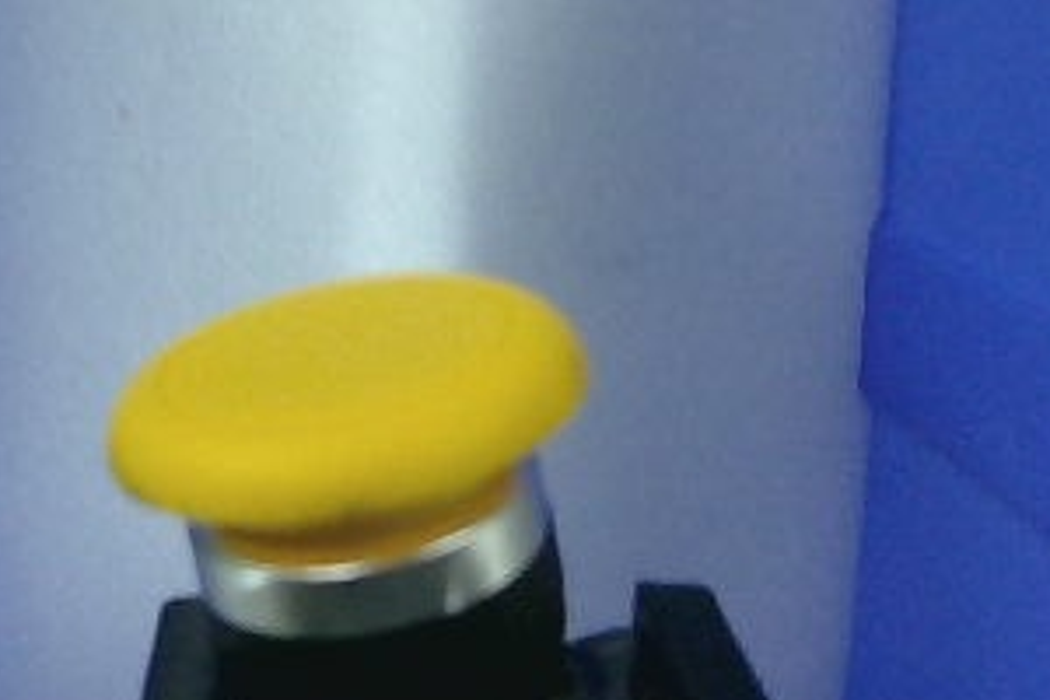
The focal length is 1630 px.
> What does the yellow-capped push-button at pixel [344, 421] measure across?
[A] 7.2 centimetres
[B] 4.5 centimetres
[C] 1.7 centimetres
[D] 2.8 centimetres
B
> Give me the range from the camera to the yellow-capped push-button at pixel [344, 421].
[A] 3.3 centimetres
[B] 14.9 centimetres
[C] 7.0 centimetres
B
